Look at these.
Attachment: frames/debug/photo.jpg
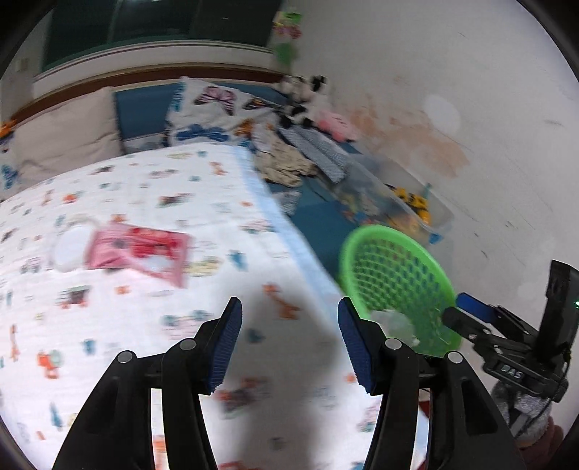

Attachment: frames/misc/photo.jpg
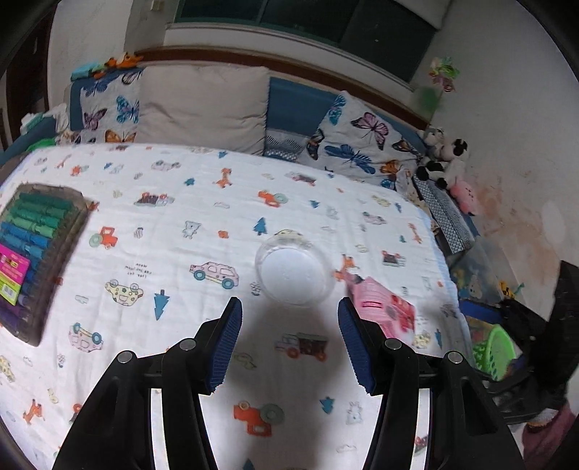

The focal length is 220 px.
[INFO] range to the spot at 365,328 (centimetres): 8.9
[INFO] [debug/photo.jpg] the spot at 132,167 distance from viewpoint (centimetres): 33.7
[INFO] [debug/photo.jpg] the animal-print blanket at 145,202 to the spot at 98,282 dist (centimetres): 15.1
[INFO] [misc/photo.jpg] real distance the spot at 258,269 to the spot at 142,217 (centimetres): 16.8
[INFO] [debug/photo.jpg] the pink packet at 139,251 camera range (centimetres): 19.6
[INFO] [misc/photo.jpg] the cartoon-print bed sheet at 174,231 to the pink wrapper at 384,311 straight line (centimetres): 25.8
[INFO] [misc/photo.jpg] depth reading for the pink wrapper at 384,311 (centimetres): 21.1
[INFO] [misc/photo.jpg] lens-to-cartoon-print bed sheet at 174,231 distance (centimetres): 24.8
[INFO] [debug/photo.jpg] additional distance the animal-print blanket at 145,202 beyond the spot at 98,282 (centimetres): 10.2
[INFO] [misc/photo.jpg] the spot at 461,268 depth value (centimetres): 74.8
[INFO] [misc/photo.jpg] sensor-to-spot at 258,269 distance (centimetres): 25.2
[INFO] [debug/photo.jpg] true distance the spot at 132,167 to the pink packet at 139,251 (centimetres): 26.1
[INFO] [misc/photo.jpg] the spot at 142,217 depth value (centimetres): 24.5
